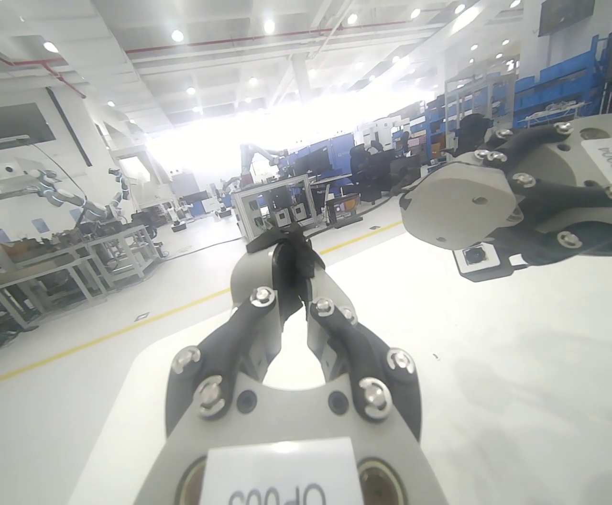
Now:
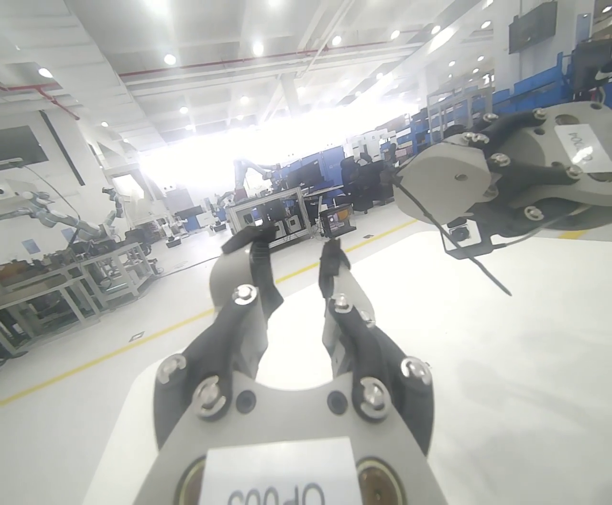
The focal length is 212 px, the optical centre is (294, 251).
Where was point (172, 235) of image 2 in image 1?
[177, 219]
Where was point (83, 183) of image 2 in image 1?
[90, 164]
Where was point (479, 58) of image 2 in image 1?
[504, 41]
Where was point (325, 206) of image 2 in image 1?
[332, 195]
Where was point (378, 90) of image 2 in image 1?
[393, 75]
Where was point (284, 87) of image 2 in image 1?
[295, 68]
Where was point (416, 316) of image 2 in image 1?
[419, 309]
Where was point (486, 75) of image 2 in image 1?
[510, 61]
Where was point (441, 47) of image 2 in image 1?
[464, 28]
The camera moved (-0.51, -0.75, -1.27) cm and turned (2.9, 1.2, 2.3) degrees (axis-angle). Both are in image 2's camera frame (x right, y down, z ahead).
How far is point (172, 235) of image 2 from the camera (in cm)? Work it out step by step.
In image 1: (177, 219)
Lens distortion: small
With the camera's turn undone = (177, 219) rotated by (-2.9, -1.2, -2.3) degrees = (171, 234)
Disparity in x = 171 - 172 = -1 px, too small to triangulate
Estimated depth ≈ 669.9 cm
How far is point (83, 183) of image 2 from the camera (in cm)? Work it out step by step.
In image 1: (90, 164)
Lens distortion: small
With the camera's turn undone = (90, 164) rotated by (-2.9, -1.2, -2.3) degrees = (82, 183)
Disparity in x = 82 - 83 = -1 px, too small to triangulate
Estimated depth ≈ 509.7 cm
